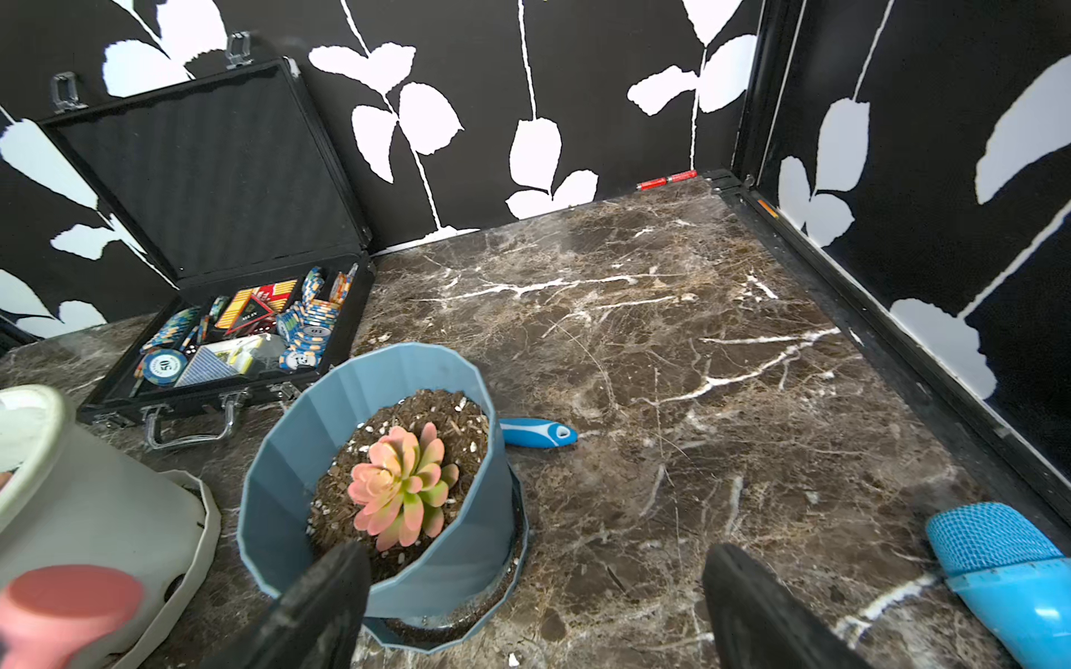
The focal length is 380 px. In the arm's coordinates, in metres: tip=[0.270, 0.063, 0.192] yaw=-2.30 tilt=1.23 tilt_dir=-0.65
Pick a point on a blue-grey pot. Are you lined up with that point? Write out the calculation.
Blue-grey pot: pixel (463, 561)
Where the gripper would land if lowered straight down: (596, 655)
Gap right in the image: about -0.055 m
Gap up in the image: about 0.025 m
Image right, in the arm's axes = (cos(yaw), sin(yaw)) = (cos(-2.30), sin(-2.30)) = (-0.666, -0.746)
Image up, in the arm's axes = (-sin(yaw), cos(yaw)) = (0.746, -0.666)
Move = gap right * image right + gap up * image up = -0.055 * (-0.666, -0.746) + 0.025 * (0.746, -0.666) = (0.055, 0.024) m
Goal = tip + move = (0.270, 0.063) + (0.055, 0.024) = (0.325, 0.087) m
Length of the move = sqrt(0.055^2 + 0.024^2) = 0.060 m
Lined up (within 0.02 m)? 0.060 >= 0.02, so no
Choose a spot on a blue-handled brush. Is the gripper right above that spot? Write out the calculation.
Blue-handled brush: pixel (530, 433)
Where the gripper would land if lowered straight down: (596, 655)
Gap right in the image: about -0.039 m
Gap up in the image: about 0.137 m
Image right, in the arm's axes = (cos(yaw), sin(yaw)) = (cos(-2.30), sin(-2.30)) = (-0.666, -0.746)
Image up, in the arm's axes = (-sin(yaw), cos(yaw)) = (0.746, -0.666)
Move = gap right * image right + gap up * image up = -0.039 * (-0.666, -0.746) + 0.137 * (0.746, -0.666) = (0.128, -0.062) m
Goal = tip + move = (0.270, 0.063) + (0.128, -0.062) = (0.398, 0.001) m
Length of the move = sqrt(0.128^2 + (-0.062)^2) = 0.142 m
Lined up (within 0.02 m)? 0.142 >= 0.02, so no
